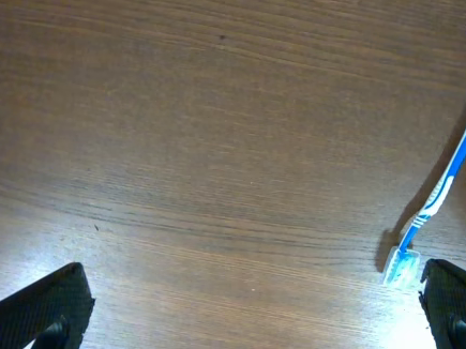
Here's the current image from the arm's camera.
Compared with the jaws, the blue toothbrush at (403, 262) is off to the right.
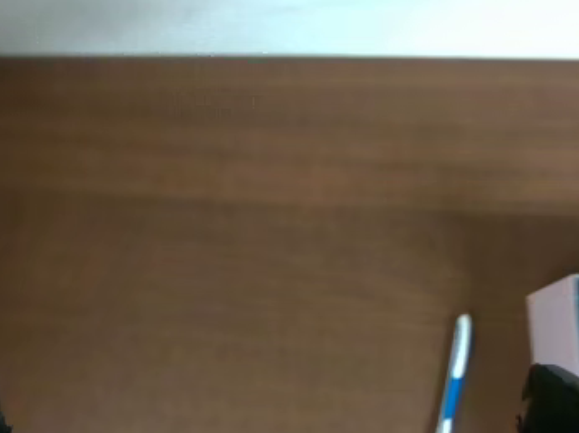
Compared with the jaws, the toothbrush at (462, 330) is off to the right.
